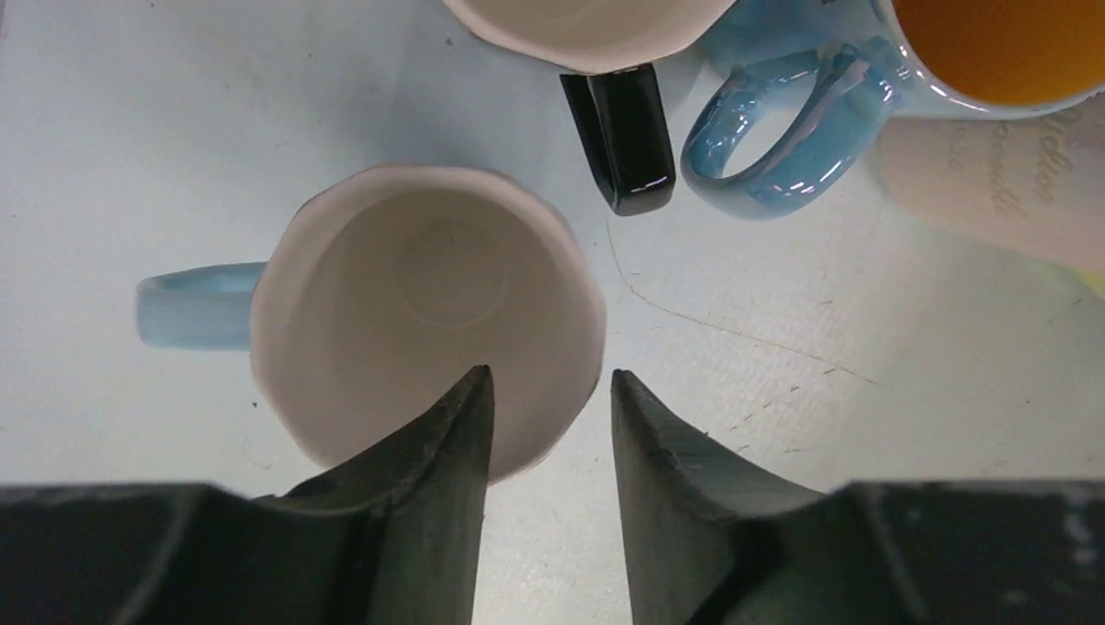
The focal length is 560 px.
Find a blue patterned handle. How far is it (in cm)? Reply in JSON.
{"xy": [850, 107], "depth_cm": 13.1}
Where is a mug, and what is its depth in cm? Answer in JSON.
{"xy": [864, 38], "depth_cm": 12.3}
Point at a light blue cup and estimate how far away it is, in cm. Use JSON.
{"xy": [785, 44], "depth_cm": 16.4}
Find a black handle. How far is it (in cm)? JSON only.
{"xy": [615, 103], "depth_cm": 12.7}
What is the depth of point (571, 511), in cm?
29.4
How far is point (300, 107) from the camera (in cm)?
21.4
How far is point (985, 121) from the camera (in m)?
0.18
